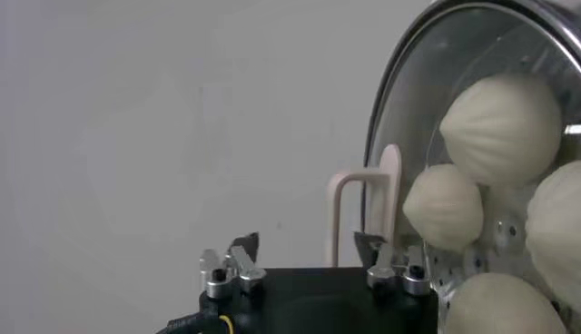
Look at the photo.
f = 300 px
[request] What depth would a depth sensor at the camera report for the point at (232,93)? Answer in a sentence.
[reply] I'd say 49.9 cm.
[request] What is the distance between the camera and the point at (139,186)? Tell me briefly.
[reply] Close to 49.6 cm.
[request] i need the depth for the point at (46,154)
Answer in a sentence.
[reply] It's about 49.1 cm away.
[request] Tell me the depth offset from the point at (473,142) to the point at (324,44). Tell me briefly.
[reply] 30.1 cm farther.
[request] Length of the straight line joining the point at (473,142) and the point at (139,186)? Tell me briefly.
[reply] About 48.4 cm apart.
[request] How far apart, point to point, are the point at (324,44) and the point at (20,192)? Tell me briefly.
[reply] Approximately 56.3 cm.
